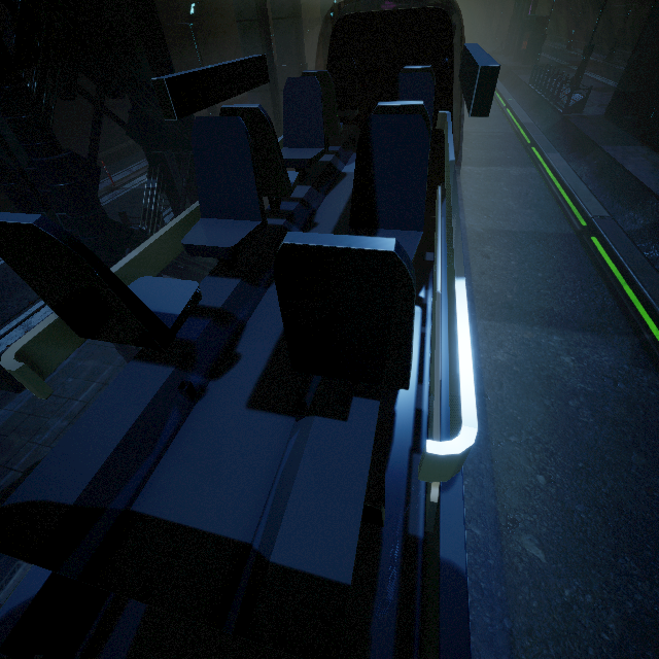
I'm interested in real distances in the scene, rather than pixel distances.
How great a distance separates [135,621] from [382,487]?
2161 millimetres

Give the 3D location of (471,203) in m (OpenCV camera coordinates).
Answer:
(5.75, -5.13, 13.39)

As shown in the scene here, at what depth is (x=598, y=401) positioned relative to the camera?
21.3 ft

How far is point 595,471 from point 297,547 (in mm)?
6470

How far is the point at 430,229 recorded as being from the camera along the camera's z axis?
688 centimetres

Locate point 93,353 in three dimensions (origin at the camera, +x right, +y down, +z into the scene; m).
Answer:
(-4.77, 0.49, 6.64)

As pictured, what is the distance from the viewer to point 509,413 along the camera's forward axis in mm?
6387

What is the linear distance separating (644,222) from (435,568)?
44.0ft

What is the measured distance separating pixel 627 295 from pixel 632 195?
5.71m

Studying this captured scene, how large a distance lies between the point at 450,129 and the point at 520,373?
516 cm

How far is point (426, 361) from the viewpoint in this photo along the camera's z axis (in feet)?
14.0

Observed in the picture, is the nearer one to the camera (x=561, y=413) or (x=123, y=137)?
(x=561, y=413)

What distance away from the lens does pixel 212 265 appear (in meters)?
6.93

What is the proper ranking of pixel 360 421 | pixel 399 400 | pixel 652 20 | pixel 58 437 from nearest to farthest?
pixel 360 421, pixel 399 400, pixel 58 437, pixel 652 20

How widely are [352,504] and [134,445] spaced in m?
1.10

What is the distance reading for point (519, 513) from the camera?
512 cm

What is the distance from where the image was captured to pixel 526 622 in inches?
166

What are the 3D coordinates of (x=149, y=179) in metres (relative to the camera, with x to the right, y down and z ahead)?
(-3.38, -2.82, 6.21)

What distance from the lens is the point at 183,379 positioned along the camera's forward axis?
6.30ft

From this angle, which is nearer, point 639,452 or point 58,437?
point 58,437

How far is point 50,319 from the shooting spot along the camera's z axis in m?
1.83

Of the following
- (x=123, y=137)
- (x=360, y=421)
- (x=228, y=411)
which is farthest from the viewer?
(x=123, y=137)

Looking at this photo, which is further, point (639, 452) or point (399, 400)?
point (639, 452)
